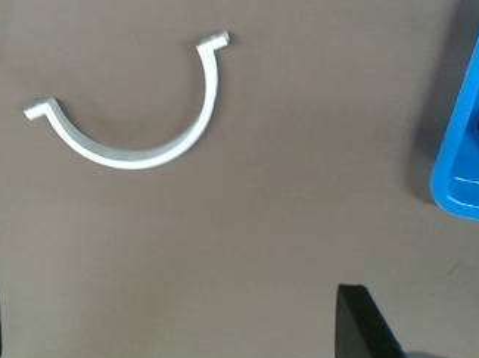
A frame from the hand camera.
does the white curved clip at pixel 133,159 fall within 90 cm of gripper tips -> yes
